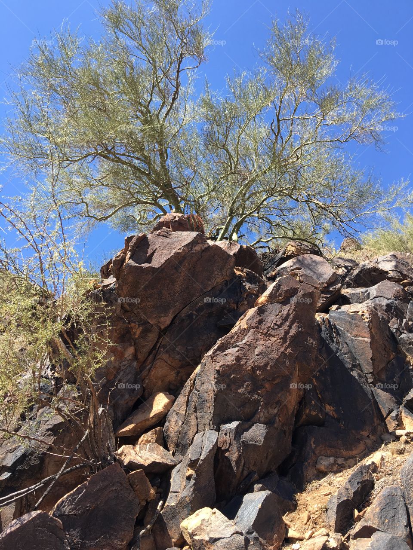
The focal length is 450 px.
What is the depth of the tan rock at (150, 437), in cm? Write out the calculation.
Endpoints: (136, 443), (163, 443)
Actual size ~ 37.7 cm
Apparent size = 163 - 136 = 27 px
Depth = focal length * actual size / apparent size = 450 * 37.7 / 27 = 628.3 cm
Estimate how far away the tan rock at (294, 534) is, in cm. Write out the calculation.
Endpoints: (285, 535), (304, 537)
Actual size ~ 20.4 cm
Apparent size = sqrt((304 - 285)**2 + (537 - 535)**2) = 19 px
Depth = focal length * actual size / apparent size = 450 * 20.4 / 19 = 483.2 cm
